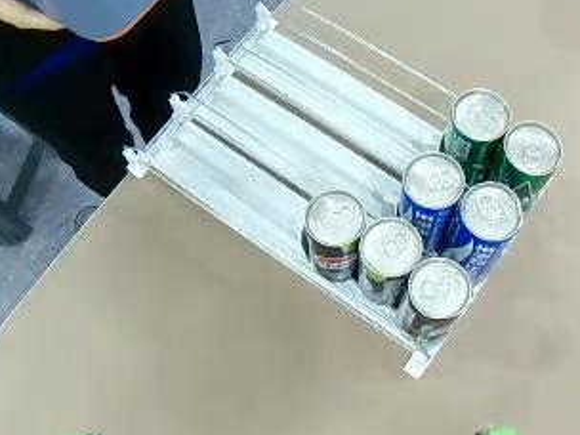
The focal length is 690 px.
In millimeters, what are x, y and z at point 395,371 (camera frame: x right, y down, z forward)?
(102, 148, 645)

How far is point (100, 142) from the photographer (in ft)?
3.518

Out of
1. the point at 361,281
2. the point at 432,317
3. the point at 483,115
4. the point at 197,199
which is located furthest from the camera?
the point at 197,199

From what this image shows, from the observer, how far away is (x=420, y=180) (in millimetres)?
557

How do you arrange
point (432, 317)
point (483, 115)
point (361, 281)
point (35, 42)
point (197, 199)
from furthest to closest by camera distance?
point (35, 42) > point (197, 199) > point (361, 281) > point (483, 115) > point (432, 317)

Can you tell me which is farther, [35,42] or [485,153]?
[35,42]

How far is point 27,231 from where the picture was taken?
169.6 cm

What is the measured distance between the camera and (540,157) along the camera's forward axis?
0.556 m

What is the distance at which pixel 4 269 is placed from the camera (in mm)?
1678

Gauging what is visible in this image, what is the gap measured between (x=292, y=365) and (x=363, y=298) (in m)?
0.094

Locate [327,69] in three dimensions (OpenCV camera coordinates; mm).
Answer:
(42, -166, 758)

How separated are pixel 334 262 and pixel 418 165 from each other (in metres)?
0.114

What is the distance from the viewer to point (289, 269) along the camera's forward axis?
688 millimetres

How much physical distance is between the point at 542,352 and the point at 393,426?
165 mm

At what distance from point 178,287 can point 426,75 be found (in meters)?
0.358

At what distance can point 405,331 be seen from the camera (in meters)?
0.631

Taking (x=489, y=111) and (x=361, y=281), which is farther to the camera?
(x=361, y=281)

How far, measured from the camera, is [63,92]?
0.903 m

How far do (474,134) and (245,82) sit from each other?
0.296 meters

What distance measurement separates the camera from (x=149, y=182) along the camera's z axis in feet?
2.405

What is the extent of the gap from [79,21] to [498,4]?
1.688 feet

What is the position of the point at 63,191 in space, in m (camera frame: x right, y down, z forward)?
(-0.595, -0.069, 1.741)

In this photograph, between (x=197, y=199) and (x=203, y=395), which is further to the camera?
(x=197, y=199)
